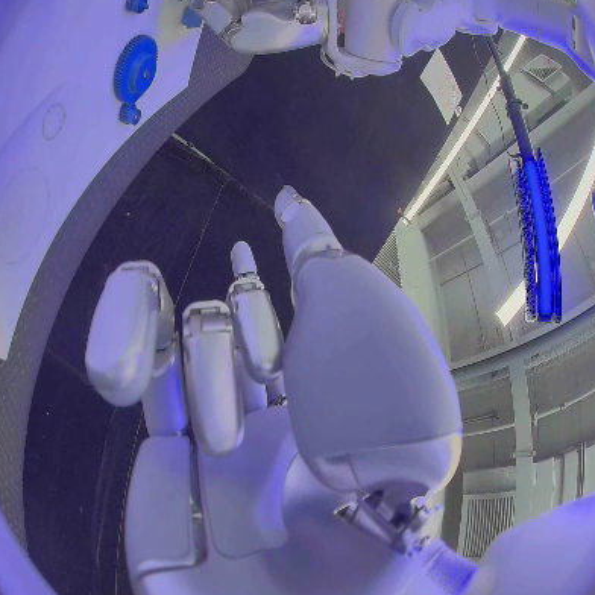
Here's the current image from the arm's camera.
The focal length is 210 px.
> How far away from the viewer does pixel (442, 199) sit?
[a] 4.900m
[b] 2.346m
[c] 10.234m
b
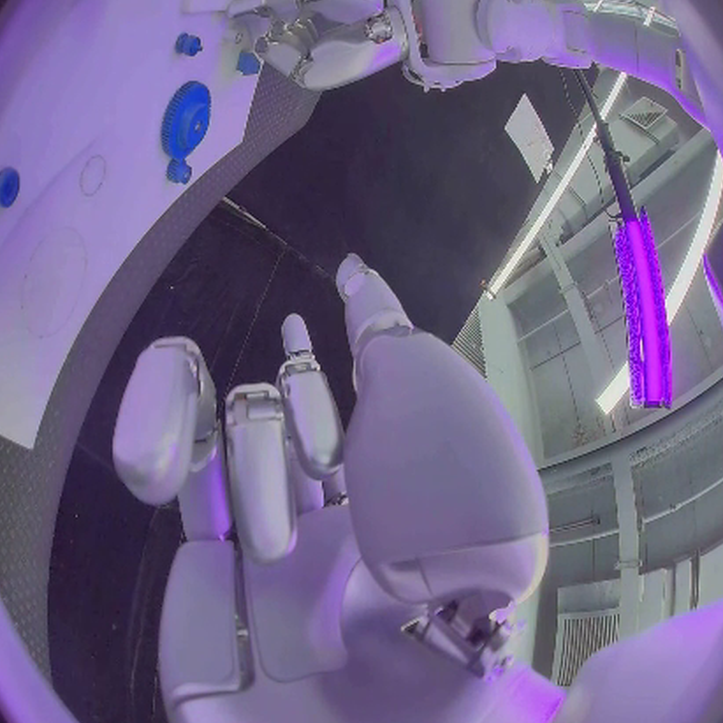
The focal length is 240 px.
> How far away from the viewer does pixel (496, 261) sit?
[a] 1.064m
[b] 2.328m
a
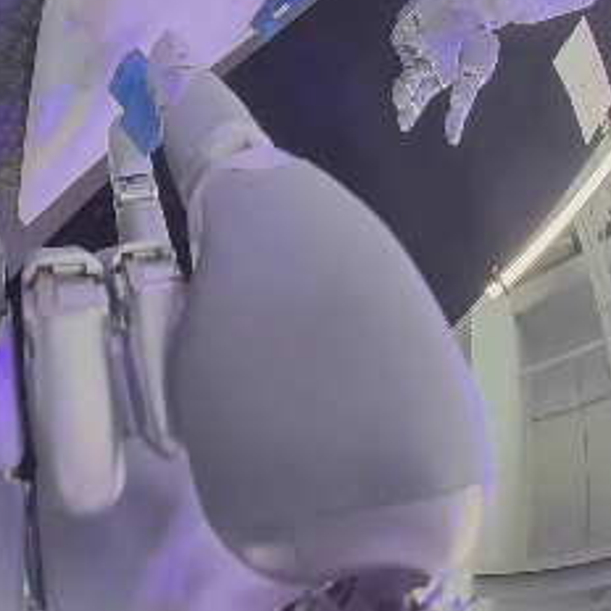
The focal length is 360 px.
> How far away from the viewer does pixel (3, 101) sit?
[a] 0.039m
[b] 0.068m
b
